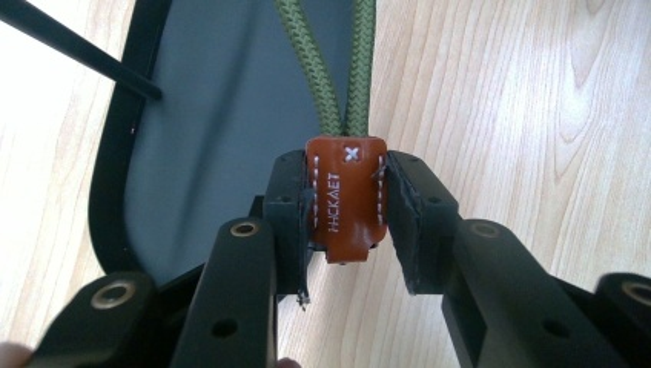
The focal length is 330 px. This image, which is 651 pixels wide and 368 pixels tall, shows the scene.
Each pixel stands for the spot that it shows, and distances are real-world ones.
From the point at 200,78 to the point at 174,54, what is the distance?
0.03 meters

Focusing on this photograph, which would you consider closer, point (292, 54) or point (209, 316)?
point (209, 316)

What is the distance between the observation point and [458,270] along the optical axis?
0.07 metres

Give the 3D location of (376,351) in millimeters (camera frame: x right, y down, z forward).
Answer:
(38, 124, 246)

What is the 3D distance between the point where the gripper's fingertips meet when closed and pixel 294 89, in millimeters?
158

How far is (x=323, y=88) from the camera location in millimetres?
101

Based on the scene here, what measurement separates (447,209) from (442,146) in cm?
18.5

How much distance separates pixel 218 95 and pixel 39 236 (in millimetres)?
168

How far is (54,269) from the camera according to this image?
243 mm

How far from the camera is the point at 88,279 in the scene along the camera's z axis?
0.24 m

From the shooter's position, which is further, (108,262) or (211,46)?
(211,46)

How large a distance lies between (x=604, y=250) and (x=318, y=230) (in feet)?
0.86

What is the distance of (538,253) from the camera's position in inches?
9.79

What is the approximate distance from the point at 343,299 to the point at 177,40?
0.23m

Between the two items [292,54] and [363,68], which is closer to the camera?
[363,68]

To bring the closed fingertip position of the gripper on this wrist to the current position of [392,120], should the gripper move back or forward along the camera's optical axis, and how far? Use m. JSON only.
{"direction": "forward", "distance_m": 0.137}

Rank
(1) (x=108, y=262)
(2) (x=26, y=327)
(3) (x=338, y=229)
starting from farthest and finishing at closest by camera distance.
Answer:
(2) (x=26, y=327), (1) (x=108, y=262), (3) (x=338, y=229)

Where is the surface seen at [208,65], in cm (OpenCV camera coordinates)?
(-8.7, -8.9, 24.7)

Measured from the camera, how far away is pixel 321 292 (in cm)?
24.6

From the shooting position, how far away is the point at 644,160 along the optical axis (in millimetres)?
250

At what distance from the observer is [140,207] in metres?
0.24

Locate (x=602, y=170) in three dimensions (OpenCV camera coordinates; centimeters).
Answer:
(20.9, -1.0, 25.0)

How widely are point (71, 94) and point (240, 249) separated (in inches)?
10.15

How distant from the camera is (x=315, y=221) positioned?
0.326ft

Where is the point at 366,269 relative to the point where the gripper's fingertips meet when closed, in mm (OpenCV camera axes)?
(20, 61, 135)

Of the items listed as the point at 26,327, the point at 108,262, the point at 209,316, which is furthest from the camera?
the point at 26,327

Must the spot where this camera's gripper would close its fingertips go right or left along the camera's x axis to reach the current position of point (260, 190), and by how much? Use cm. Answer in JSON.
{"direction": "left", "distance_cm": 5.8}
